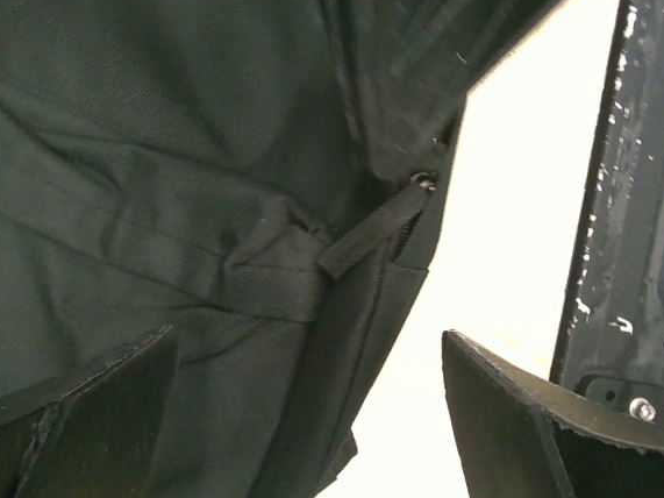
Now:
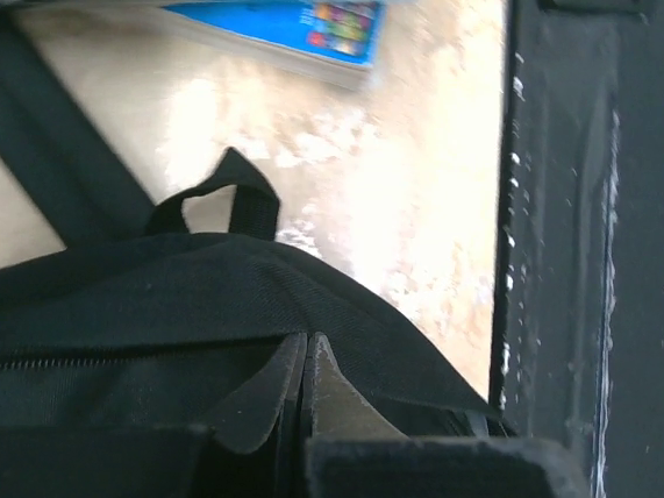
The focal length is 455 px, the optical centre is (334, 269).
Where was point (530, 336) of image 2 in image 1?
[658, 5]
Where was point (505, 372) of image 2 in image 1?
[627, 35]
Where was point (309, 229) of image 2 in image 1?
out of view
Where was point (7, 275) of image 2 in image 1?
out of view
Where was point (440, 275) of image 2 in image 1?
out of view
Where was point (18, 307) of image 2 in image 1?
out of view
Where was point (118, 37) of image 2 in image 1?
out of view
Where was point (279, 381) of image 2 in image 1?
on the gripper
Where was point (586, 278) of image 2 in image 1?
out of view
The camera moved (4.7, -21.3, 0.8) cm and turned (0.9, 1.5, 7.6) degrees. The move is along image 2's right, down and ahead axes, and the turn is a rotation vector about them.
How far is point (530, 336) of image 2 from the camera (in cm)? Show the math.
In image 1: (658, 5)
Lens distortion: small
Without the rotation = (658, 5) rotated by (-0.9, -1.5, -7.6) degrees = (601, -20)
Parallax in y = -20 − 336 = -356 px
Pixels from centre = -20 − 269 = -289 px
Depth = (focal length × move down − pixels from centre × move ahead) / parallax = (455 × (-21.3) − (-289) × 0.8) / (-356) = (-9691.5 − (-231.2)) / (-356) = -9460.3 / (-356) = 26.6 cm
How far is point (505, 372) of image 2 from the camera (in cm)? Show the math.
In image 1: (627, 35)
Lens distortion: small
Without the rotation = (627, 35) rotated by (-0.9, -1.5, -7.6) degrees = (576, 13)
Parallax in y = 13 − 372 = -359 px
Pixels from centre = 13 − 269 = -256 px
Depth = (focal length × move down − pixels from centre × move ahead) / parallax = (455 × (-21.3) − (-256) × 0.8) / (-359) = (-9691.5 − (-204.8)) / (-359) = -9486.7 / (-359) = 26.4 cm
